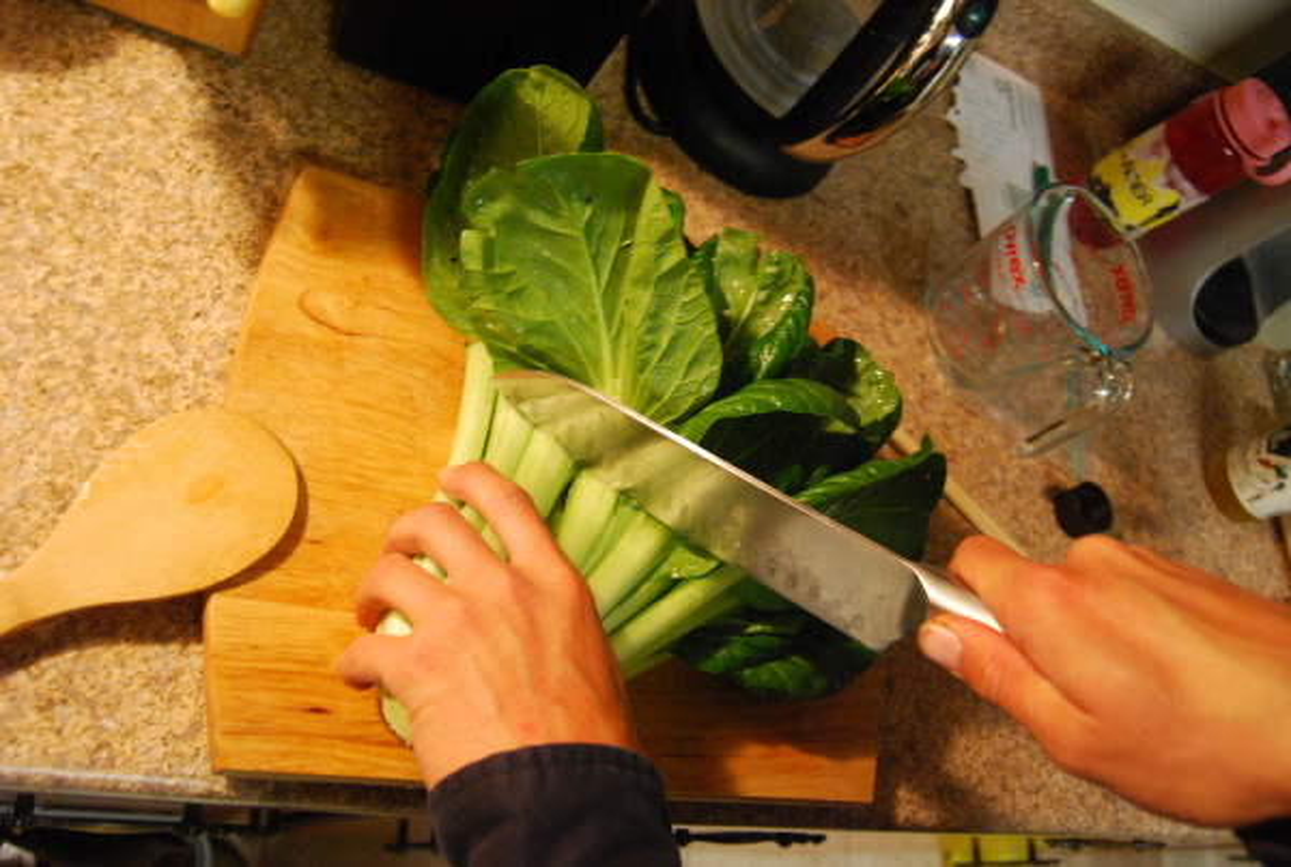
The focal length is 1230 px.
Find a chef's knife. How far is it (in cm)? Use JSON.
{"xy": [741, 517], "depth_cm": 47.8}
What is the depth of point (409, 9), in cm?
56.0
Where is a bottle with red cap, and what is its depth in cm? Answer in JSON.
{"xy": [1197, 155], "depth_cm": 77.0}
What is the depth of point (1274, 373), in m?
0.881
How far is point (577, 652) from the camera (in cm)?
45.3
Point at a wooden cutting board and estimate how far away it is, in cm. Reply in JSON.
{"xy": [379, 467], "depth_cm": 53.1}
